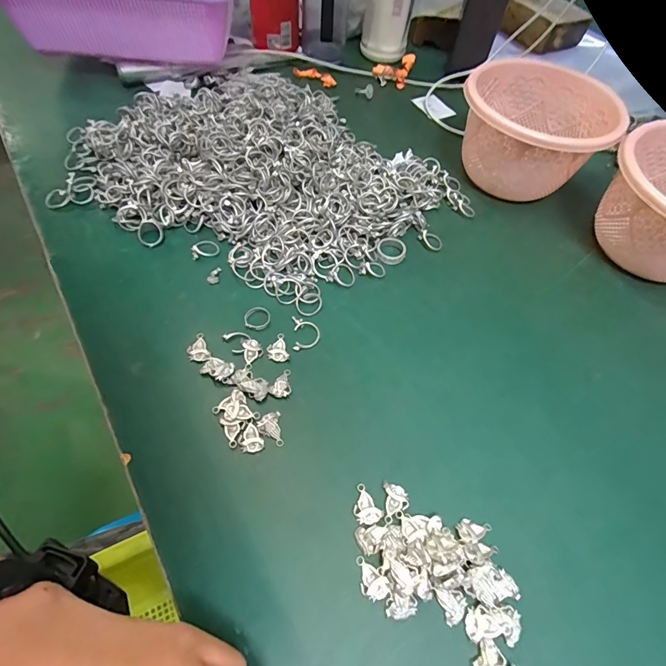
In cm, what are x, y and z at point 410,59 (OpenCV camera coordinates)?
(11.0, -38.8, 54.1)

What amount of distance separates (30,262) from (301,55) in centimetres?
108.9

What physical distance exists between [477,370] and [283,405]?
15.5cm

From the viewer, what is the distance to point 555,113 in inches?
16.76

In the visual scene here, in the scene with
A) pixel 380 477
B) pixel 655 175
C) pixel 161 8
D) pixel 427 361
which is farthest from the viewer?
pixel 161 8

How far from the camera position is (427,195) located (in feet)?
1.299

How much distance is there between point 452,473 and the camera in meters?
0.256

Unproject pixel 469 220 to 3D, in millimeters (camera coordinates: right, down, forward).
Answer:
(142, -116, 395)

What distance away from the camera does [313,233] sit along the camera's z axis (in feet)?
1.138

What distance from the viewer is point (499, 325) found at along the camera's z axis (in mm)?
329

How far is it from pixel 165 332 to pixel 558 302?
340 mm

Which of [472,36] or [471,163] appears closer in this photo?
[471,163]

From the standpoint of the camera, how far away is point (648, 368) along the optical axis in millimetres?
316

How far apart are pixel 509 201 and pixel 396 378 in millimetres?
264

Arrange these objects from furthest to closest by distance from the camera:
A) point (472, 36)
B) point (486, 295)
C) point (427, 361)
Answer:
point (472, 36) > point (486, 295) > point (427, 361)

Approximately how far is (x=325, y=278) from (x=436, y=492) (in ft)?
0.618

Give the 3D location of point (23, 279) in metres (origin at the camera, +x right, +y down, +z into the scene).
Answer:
(-0.948, -0.165, 1.166)

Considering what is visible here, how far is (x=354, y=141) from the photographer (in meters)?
0.428

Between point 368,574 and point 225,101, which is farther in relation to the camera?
point 225,101

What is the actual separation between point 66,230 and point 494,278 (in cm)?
38.9

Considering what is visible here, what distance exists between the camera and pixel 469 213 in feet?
1.304

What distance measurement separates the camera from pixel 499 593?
0.715ft

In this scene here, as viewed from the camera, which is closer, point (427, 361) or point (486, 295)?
point (427, 361)
